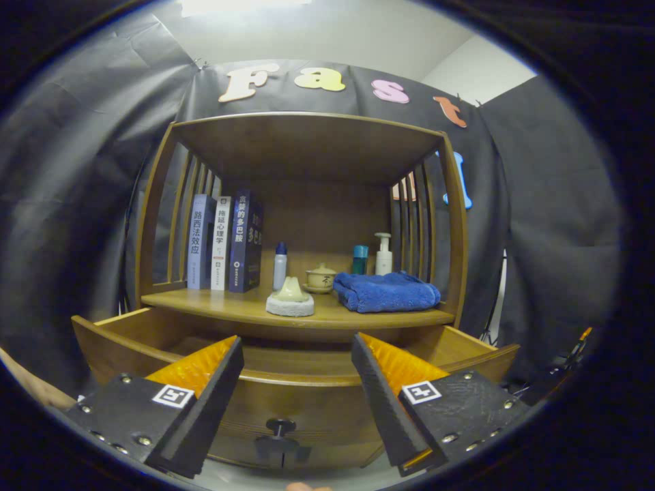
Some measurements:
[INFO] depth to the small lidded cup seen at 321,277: 0.543 m
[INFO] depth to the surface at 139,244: 0.273 m
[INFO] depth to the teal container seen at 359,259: 0.587 m
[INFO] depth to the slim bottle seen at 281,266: 0.554 m
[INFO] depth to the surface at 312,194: 0.682 m
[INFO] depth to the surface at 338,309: 0.380 m
